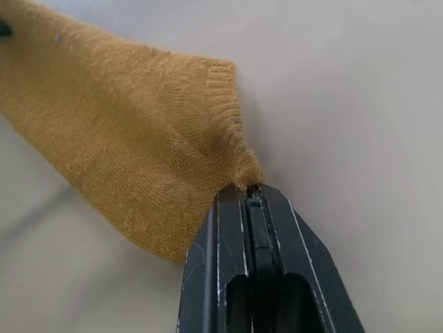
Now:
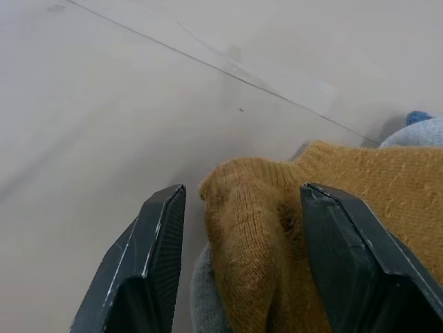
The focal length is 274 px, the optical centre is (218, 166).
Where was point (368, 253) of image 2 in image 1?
on the gripper
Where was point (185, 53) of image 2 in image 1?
out of view
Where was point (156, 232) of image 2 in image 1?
on the gripper
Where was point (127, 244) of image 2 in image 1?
on the gripper
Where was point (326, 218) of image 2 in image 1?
on the gripper
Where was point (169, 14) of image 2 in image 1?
out of view
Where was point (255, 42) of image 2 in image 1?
out of view
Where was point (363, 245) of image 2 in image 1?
on the gripper
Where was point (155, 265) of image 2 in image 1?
on the gripper
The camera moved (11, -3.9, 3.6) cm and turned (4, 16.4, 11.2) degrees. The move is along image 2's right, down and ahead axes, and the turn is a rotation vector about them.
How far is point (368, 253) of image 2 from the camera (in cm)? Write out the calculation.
Same point in image 1: it moves with the camera, so can't triangulate
Depth ≈ 6.0 cm
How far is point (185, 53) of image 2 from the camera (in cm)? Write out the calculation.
Same point in image 1: out of view, so can't triangulate
Depth ≈ 16.7 cm
